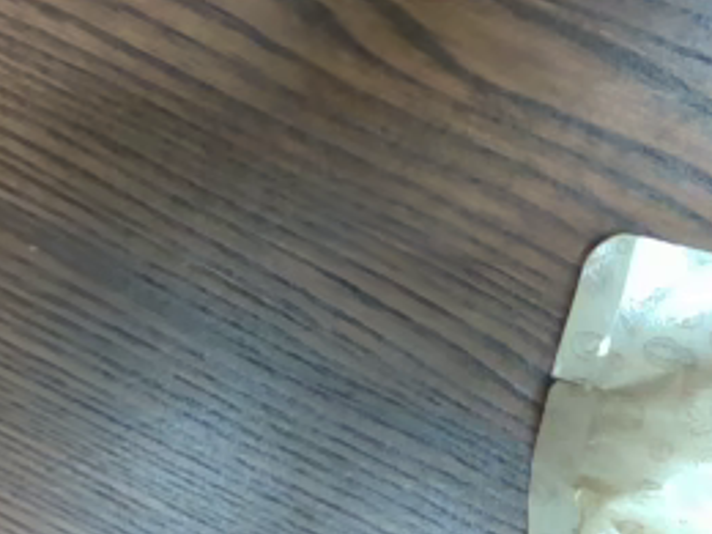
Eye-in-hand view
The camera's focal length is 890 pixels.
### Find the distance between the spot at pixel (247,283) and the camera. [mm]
It's roughly 169 millimetres from the lens.

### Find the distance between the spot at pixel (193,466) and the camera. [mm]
It's roughly 183 millimetres from the lens.

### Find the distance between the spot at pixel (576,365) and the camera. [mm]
It's roughly 165 millimetres from the lens.

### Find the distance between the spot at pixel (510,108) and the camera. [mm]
It's roughly 153 millimetres from the lens.

